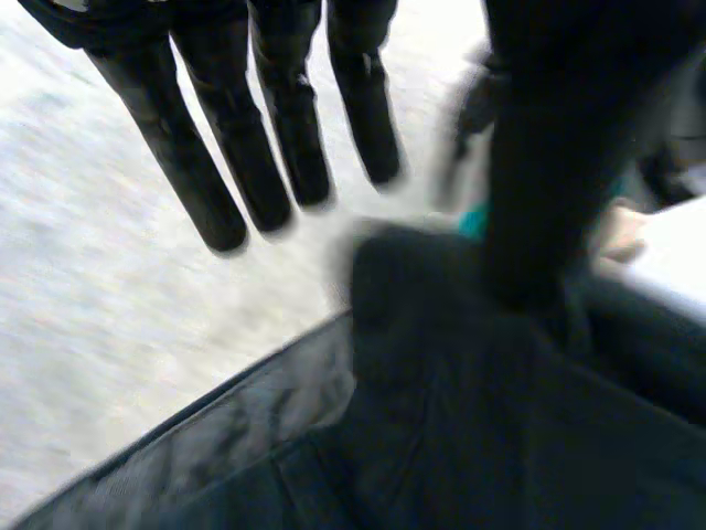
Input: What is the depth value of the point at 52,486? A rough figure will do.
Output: 45 centimeters.
